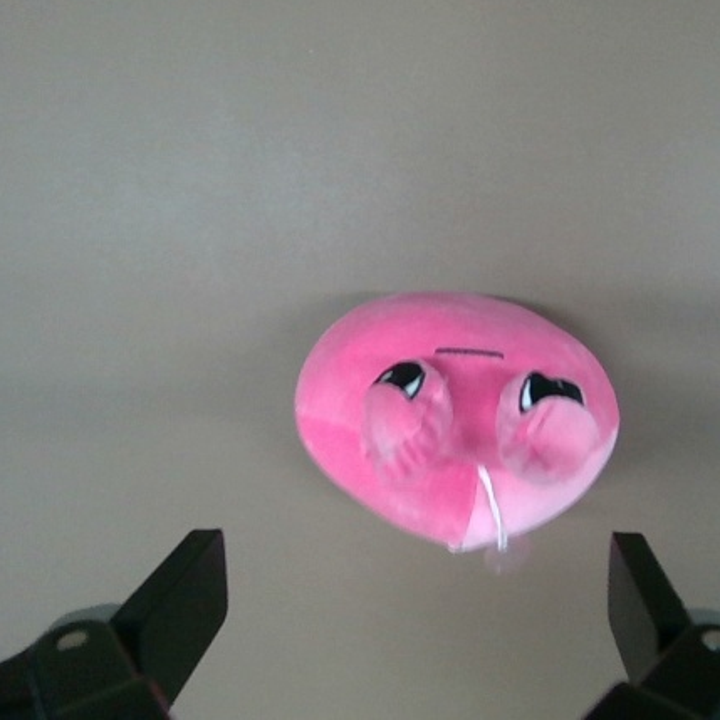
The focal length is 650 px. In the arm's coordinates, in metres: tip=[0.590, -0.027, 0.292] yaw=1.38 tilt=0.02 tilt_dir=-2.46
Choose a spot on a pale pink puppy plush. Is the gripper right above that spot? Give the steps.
Pale pink puppy plush: at (462, 417)
Spot straight below the gripper: (438, 449)
Error right in the image: about 0.010 m
Error up in the image: about 0.006 m
Image right, in the arm's axes = (cos(yaw), sin(yaw)) = (cos(1.38), sin(1.38)) = (0.190, 0.982)
Image up, in the arm's axes = (-sin(yaw), cos(yaw)) = (-0.982, 0.190)
Move = error right * image right + error up * image up = 0.010 * (0.190, 0.982) + 0.006 * (-0.982, 0.190) = (-0.004, 0.011) m
Target = tip + move = (0.590, -0.027) + (-0.004, 0.011) = (0.586, -0.016) m
Length of the move = sqrt((-0.004)^2 + 0.011^2) = 0.012 m
Lined up (within 0.02 m)? 0.012 < 0.02, so yes
